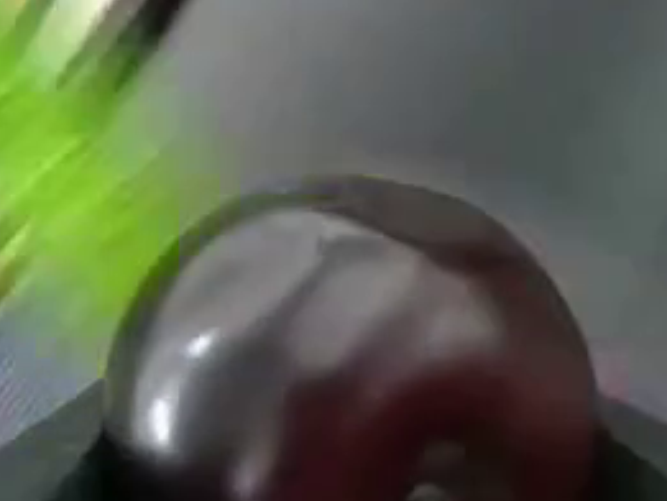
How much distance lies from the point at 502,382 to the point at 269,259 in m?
0.025

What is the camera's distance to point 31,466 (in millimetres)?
76

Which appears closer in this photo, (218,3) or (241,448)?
(241,448)

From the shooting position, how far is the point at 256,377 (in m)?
0.076

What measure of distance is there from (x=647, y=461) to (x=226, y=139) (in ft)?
1.182

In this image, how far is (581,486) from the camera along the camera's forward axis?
0.087m

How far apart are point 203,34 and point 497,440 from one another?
0.414 m

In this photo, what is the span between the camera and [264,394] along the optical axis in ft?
0.247

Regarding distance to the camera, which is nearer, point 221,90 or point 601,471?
point 601,471

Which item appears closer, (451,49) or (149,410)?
(149,410)

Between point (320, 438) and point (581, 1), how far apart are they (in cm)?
36.9

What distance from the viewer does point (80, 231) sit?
22.2cm

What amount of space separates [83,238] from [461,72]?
0.234 m

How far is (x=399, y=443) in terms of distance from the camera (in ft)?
0.249

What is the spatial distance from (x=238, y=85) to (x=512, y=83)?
14.0 centimetres

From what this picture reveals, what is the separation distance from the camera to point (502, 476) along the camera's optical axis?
3.17 inches

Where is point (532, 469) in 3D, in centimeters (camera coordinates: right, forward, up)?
(1.9, 8.2, -2.1)

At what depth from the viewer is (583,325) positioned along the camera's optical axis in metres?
0.337

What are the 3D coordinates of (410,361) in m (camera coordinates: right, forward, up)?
(0.007, 0.076, -0.010)

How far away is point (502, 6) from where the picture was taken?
41.0 cm

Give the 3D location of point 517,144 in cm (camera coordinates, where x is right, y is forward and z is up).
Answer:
(8.1, 37.7, 4.7)
